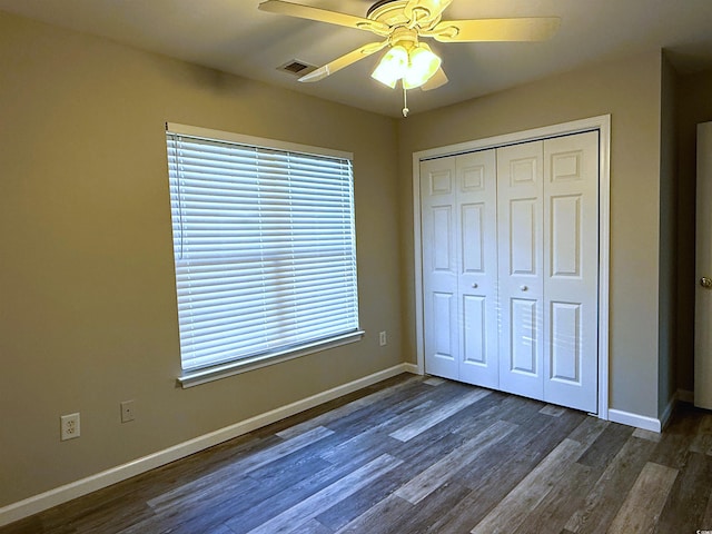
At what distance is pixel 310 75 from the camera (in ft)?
6.66

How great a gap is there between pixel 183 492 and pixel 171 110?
2.13 meters

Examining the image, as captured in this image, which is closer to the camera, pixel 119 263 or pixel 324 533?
pixel 324 533

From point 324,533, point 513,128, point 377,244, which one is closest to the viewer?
point 324,533

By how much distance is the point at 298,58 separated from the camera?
8.55ft

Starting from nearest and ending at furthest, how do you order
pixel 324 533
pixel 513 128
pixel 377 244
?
pixel 324 533
pixel 513 128
pixel 377 244

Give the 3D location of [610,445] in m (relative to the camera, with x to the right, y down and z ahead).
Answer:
(1.54, 1.08, 2.64)

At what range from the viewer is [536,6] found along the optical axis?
81.5 inches

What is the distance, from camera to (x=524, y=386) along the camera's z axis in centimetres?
340

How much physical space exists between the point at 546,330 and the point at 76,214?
311 cm

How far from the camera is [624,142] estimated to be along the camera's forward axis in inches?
110

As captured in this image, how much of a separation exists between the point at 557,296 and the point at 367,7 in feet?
7.51

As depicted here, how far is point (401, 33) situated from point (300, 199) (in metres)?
1.65

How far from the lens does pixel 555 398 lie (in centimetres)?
323

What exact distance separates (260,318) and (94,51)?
181 centimetres

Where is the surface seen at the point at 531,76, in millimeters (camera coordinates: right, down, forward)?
(1212, -1320, 3021)

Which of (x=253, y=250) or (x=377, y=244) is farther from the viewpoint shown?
(x=377, y=244)

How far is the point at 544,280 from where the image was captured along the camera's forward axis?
3.21 m

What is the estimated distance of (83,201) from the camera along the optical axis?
2270 mm

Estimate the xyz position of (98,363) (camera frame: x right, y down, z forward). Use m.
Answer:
(-1.38, 0.51, 2.33)

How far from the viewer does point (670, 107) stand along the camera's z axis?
288cm

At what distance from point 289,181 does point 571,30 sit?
195 centimetres

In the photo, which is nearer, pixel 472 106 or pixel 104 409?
pixel 104 409
